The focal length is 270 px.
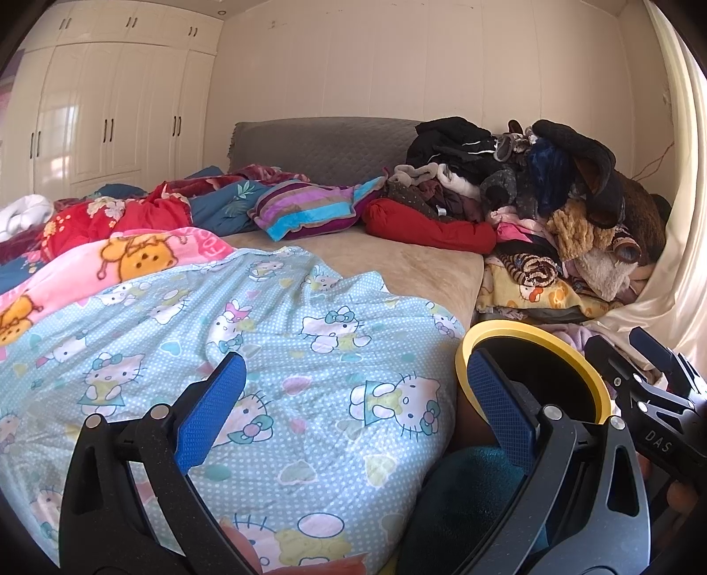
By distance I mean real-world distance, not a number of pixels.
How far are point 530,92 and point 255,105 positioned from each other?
7.617 feet

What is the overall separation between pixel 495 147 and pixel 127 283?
1.339m

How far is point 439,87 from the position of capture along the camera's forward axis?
1435 millimetres

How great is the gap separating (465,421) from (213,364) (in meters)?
0.324

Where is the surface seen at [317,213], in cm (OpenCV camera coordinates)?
(-11.8, -22.9, 89.2)

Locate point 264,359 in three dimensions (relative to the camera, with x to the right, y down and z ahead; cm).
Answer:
(-11.6, 10.2, 33.5)

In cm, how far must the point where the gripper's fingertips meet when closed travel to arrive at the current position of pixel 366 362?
23.6

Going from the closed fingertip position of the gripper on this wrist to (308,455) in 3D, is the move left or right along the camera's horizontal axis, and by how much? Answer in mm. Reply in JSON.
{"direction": "left", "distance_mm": 41}

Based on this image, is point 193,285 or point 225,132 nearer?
point 193,285

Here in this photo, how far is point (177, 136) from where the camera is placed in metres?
2.135

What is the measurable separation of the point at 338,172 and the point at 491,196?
1.072m

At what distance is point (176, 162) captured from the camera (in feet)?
7.430

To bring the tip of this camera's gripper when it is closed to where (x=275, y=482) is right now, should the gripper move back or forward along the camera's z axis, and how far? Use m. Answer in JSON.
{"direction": "forward", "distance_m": 0.050}

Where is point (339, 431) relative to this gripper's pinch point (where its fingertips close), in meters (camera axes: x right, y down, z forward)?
(-0.014, 0.114, 0.112)

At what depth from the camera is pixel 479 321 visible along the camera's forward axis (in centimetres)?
93.7

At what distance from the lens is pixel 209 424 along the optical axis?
0.072 metres

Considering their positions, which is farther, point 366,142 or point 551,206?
point 366,142

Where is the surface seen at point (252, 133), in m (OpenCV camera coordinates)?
(-0.847, -1.246, 1.938)

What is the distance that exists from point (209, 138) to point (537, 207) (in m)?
3.108

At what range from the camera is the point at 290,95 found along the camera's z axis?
189.7 cm

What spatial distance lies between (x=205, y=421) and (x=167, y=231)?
652mm

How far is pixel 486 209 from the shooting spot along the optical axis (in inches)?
38.21

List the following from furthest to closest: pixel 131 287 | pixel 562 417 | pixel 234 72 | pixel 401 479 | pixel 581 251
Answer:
pixel 234 72, pixel 581 251, pixel 131 287, pixel 401 479, pixel 562 417

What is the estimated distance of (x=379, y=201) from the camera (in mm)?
995

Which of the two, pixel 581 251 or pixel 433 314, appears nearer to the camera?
pixel 433 314

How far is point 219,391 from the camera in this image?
0.276ft

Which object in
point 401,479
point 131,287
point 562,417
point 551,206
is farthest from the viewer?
point 551,206
